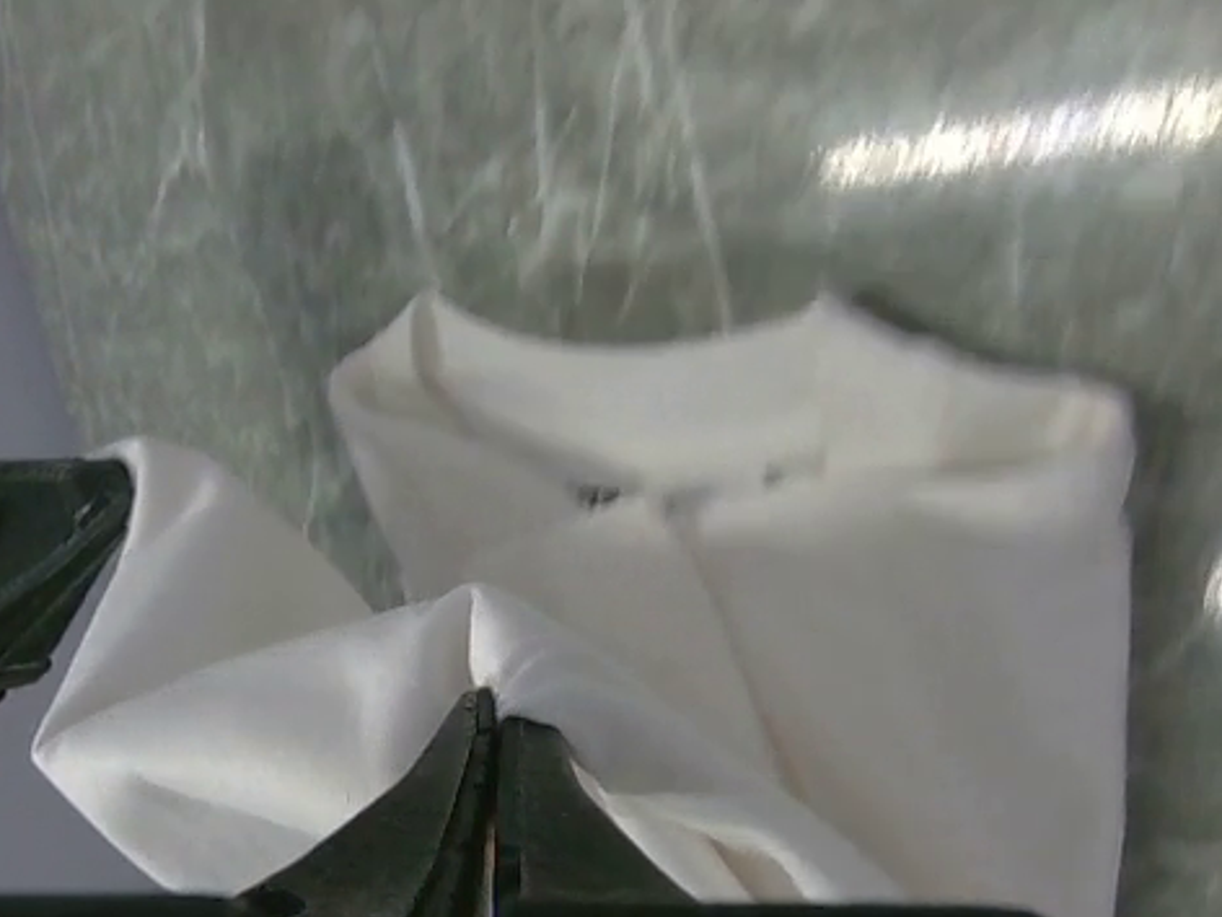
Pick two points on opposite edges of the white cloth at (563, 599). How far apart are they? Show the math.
True span ≈ 21.5 cm
Edges: (123, 556), (1125, 655)
Apparent span = sqrt((1125 - 123)^2 + (655 - 556)^2) = 1007 px
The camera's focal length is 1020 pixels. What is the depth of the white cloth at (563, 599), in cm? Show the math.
Distance = focal length * true span / apparent span = 1020 * 21.5 / 1007 = 21.8 cm
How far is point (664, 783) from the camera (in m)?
0.147
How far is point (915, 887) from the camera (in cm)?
21.0
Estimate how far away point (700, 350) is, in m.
0.227
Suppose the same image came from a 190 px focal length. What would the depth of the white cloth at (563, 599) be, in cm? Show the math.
Distance = focal length * true span / apparent span = 190 * 21.5 / 1007 = 4.1 cm
